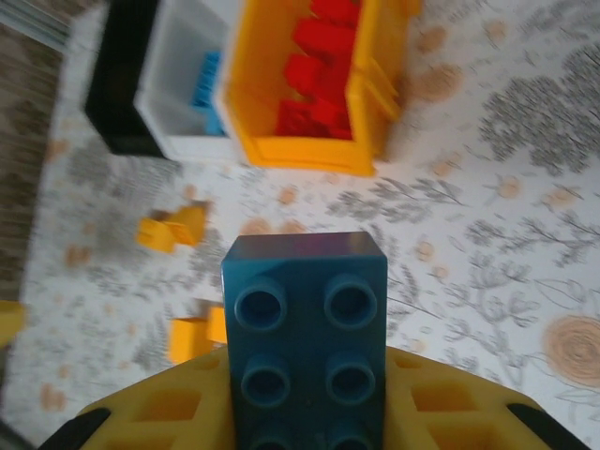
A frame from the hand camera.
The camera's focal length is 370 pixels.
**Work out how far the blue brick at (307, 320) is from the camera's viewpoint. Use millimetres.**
71 millimetres.

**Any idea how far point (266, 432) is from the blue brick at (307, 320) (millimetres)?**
It's about 25 millimetres.

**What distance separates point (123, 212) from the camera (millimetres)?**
Looks like 487 millimetres.

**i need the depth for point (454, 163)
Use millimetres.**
264 millimetres, roughly.

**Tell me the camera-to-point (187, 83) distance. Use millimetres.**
About 388 millimetres.

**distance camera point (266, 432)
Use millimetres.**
Roughly 73 millimetres from the viewpoint.

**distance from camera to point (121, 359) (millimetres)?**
The camera is 441 millimetres from point (121, 359).

